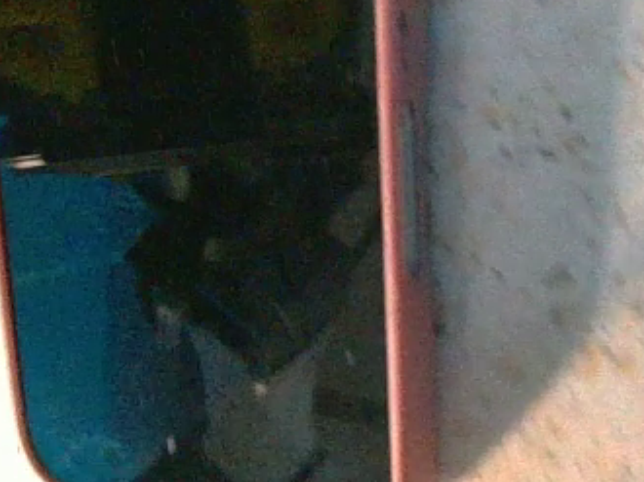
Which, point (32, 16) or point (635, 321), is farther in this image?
point (32, 16)

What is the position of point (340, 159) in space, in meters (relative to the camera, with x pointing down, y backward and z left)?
(-0.010, -0.092, -0.002)

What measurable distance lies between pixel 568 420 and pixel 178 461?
0.057m

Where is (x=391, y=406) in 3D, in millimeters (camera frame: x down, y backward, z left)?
(21, -93, -9)

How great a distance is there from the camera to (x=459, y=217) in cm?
9.7

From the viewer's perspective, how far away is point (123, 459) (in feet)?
0.391

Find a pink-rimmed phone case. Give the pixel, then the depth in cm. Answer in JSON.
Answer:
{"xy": [401, 182], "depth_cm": 9.0}

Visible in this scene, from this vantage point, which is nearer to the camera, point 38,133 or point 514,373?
point 514,373

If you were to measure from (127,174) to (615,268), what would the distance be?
6.7 cm

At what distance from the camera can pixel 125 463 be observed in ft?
0.391

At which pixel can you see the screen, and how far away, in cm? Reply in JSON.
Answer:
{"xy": [188, 143], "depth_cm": 10.4}

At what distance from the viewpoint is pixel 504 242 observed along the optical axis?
0.311 feet

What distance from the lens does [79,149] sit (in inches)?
4.48

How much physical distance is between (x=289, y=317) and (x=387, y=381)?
16 millimetres

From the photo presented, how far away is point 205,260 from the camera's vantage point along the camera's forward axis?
0.346 ft

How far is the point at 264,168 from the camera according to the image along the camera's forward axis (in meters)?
0.098

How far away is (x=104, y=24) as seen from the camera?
0.109 m
